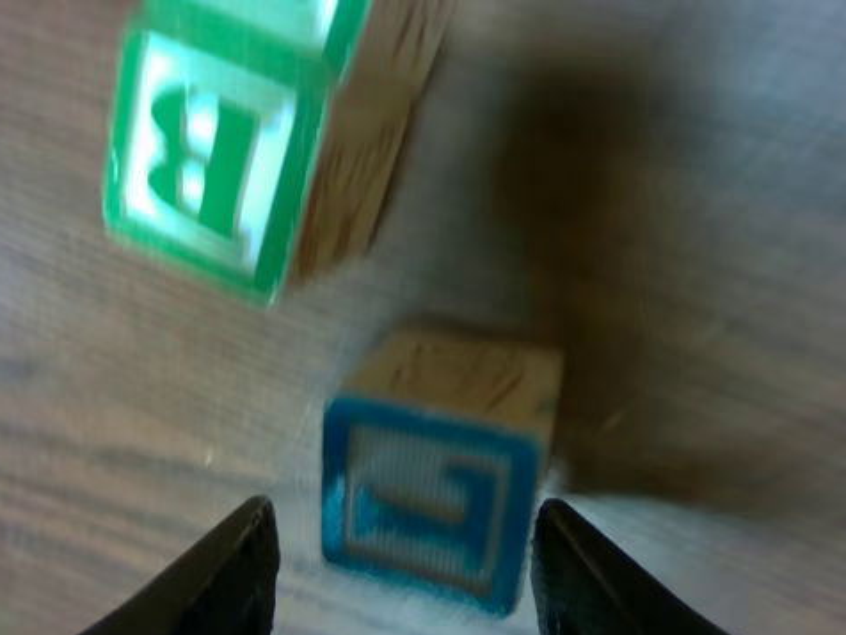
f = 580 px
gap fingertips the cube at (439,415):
0.03 meters
